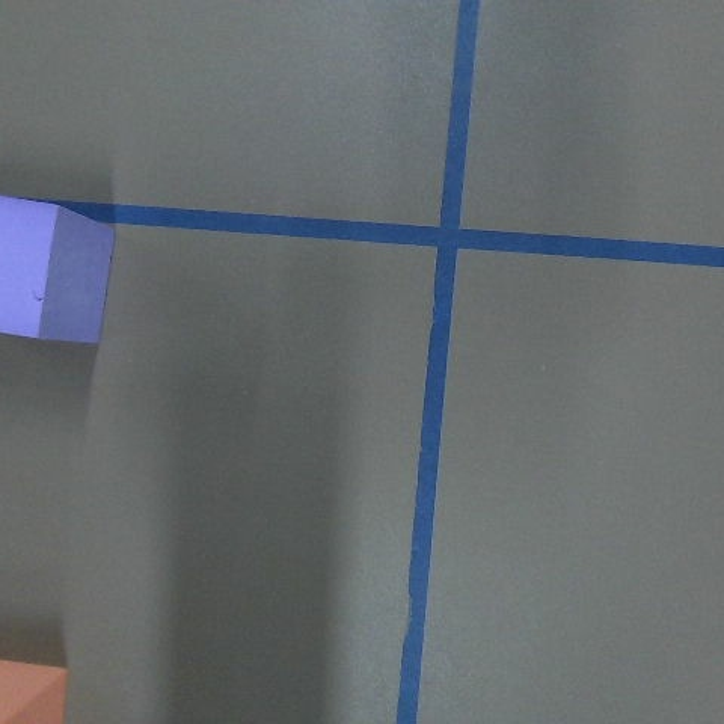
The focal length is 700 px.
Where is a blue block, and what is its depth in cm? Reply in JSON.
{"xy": [6, 264], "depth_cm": 30.6}
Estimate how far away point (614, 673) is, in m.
0.346
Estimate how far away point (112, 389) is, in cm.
36.3
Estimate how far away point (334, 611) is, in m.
0.354
